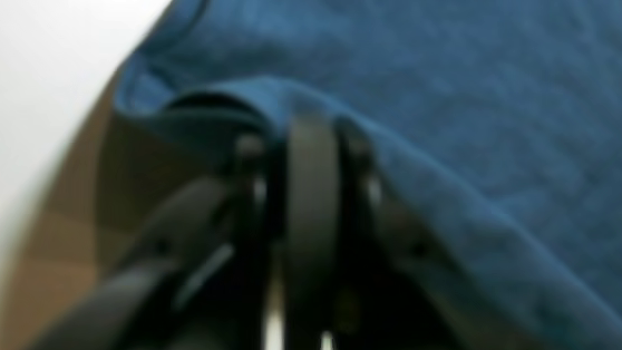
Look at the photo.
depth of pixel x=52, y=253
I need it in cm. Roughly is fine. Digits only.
15
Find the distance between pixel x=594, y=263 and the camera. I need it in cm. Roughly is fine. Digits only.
26
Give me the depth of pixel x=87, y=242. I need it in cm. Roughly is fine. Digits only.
15
